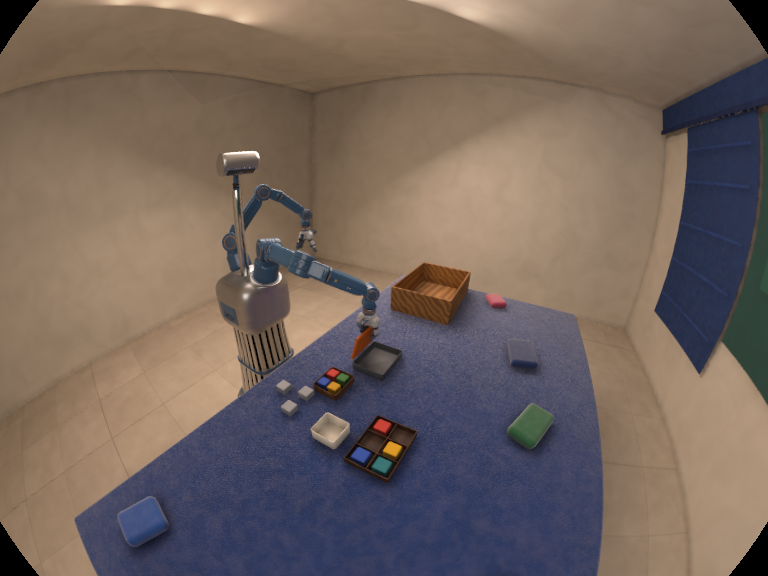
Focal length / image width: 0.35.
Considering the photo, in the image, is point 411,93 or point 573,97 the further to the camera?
point 411,93

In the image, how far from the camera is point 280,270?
4351mm

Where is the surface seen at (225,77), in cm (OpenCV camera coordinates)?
(-208.7, -277.2, 236.5)

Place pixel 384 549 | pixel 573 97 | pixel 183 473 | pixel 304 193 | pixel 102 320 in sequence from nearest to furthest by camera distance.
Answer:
pixel 384 549, pixel 183 473, pixel 102 320, pixel 573 97, pixel 304 193

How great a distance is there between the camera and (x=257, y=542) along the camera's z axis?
1.451 ft

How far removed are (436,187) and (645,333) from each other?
11.188ft

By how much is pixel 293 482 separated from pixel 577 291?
3790mm

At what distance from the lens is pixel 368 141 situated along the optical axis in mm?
3721

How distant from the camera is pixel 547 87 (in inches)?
89.73

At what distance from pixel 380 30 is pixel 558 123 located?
2.320 meters

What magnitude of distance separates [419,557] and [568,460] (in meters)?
0.618

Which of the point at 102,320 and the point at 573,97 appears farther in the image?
the point at 573,97

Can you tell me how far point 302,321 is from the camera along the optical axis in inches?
115.15

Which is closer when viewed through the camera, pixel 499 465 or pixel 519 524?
pixel 519 524

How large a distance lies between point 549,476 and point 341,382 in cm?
87.9

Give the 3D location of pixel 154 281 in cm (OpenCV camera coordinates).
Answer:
(-273.7, -7.8, 241.8)

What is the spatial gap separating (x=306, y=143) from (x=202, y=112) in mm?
2005

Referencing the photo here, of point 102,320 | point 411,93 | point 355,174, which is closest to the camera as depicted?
point 102,320

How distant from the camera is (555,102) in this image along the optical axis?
231.7 cm

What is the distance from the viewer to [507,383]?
3.560 ft

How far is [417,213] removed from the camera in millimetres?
3797

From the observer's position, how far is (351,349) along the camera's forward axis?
1.311 m

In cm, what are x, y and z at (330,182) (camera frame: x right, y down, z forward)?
(-90.9, -179.2, 430.6)
